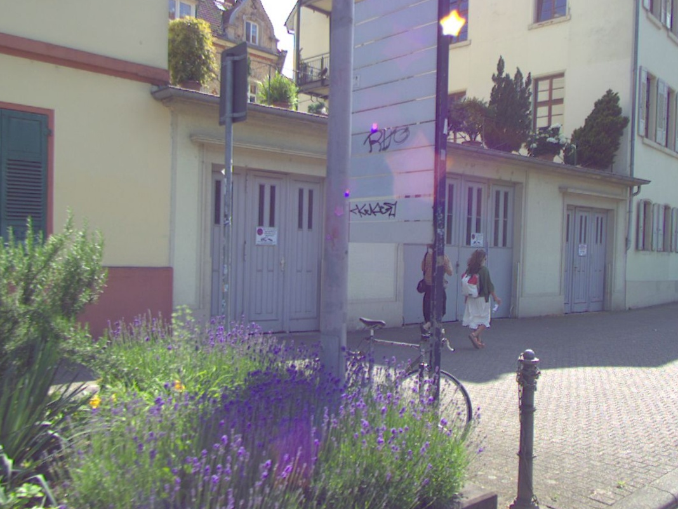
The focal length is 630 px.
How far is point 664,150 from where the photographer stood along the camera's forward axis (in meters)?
20.8

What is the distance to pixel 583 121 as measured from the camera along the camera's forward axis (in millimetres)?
20247

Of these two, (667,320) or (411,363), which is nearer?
(411,363)

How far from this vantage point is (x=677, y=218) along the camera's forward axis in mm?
21936

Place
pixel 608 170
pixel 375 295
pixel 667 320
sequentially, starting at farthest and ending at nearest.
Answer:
pixel 608 170 > pixel 667 320 > pixel 375 295

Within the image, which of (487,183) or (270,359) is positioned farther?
(487,183)

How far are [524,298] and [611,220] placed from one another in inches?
184

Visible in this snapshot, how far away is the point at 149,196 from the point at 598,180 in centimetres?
1270

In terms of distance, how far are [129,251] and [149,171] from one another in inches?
47.3

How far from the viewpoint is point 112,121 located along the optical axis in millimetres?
8952

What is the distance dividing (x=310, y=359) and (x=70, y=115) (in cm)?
464

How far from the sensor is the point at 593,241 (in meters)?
17.6

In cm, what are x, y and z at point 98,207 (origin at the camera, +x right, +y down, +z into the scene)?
(-344, -65, 885)

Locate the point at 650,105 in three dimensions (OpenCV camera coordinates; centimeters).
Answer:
(979, -453, 2037)

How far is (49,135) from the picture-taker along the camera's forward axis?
8383mm

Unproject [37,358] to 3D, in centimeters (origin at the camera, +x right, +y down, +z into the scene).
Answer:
(-388, 128, 792)

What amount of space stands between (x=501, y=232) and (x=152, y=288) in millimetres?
8848

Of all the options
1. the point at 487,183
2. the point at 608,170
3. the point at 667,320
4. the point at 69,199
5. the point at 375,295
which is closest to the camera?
the point at 69,199

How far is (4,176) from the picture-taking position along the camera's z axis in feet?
26.2

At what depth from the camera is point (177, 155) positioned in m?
9.44

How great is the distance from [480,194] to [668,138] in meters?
10.1

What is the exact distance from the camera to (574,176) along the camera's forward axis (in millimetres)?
16552
